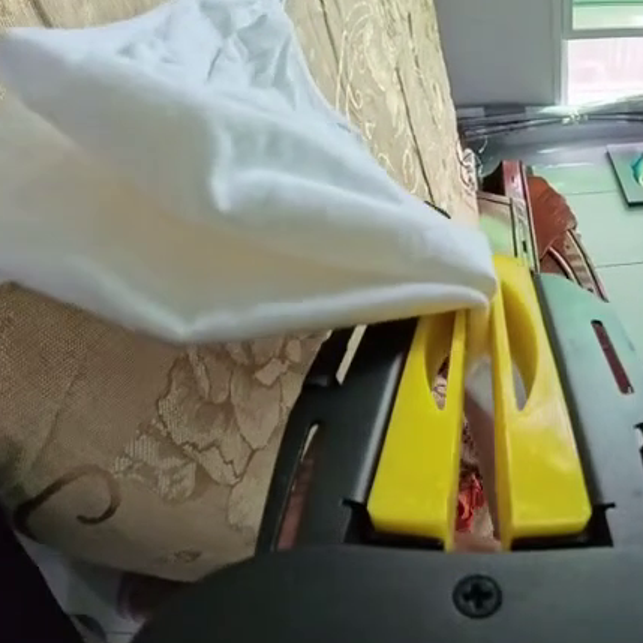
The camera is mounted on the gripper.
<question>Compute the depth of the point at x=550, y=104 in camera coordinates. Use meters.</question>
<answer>1.972 meters</answer>
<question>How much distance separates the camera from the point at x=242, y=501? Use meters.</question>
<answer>0.288 meters</answer>
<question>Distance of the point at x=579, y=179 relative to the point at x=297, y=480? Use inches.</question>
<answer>96.8 inches</answer>
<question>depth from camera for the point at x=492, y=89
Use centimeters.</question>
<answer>199.7 centimeters</answer>
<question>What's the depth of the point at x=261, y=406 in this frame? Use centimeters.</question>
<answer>31.5 centimeters</answer>
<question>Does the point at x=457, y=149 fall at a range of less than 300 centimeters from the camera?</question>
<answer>Yes</answer>
